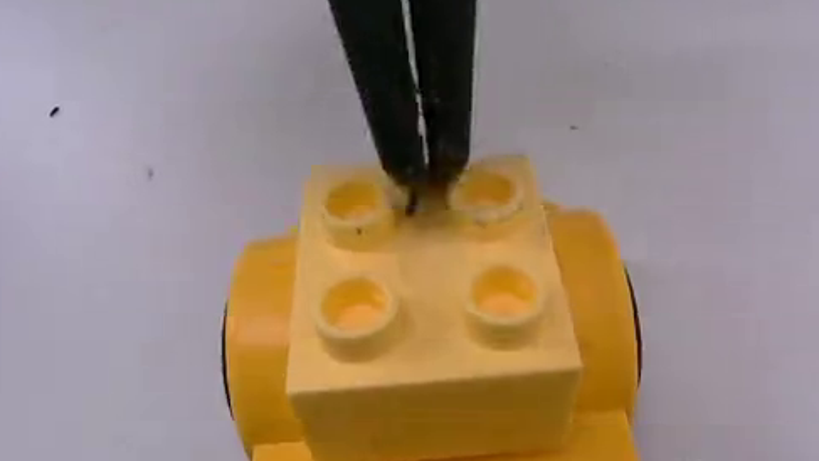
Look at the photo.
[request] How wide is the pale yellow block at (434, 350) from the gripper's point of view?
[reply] 3.2 centimeters
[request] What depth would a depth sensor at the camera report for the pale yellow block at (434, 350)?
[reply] 7.4 centimeters
